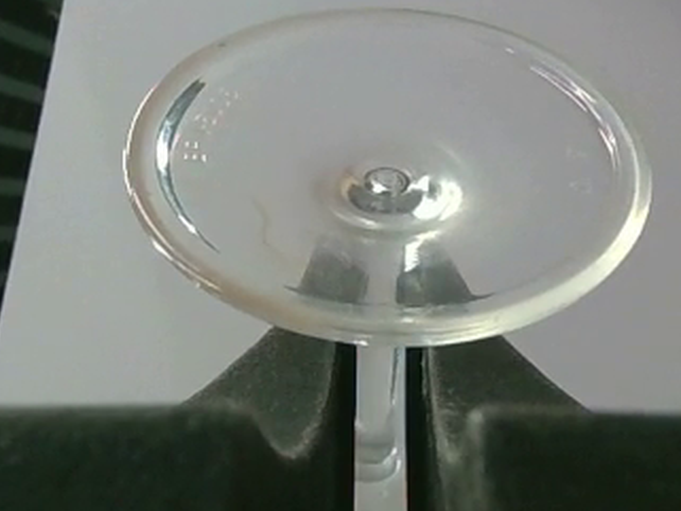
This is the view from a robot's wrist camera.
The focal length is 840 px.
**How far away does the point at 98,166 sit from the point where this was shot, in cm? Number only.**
69

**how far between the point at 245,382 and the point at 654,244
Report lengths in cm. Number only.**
55

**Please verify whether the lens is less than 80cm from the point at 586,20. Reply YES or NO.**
YES.

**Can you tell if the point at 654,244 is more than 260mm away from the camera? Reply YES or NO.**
YES.

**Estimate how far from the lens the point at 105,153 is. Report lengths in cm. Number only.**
69

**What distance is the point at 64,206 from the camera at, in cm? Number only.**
71

